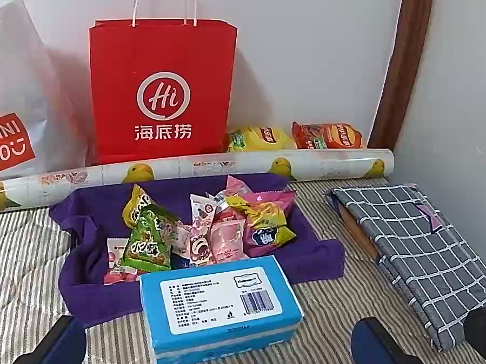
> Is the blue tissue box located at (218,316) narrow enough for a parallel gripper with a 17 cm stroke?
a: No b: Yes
b
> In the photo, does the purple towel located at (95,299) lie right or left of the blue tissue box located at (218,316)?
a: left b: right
a
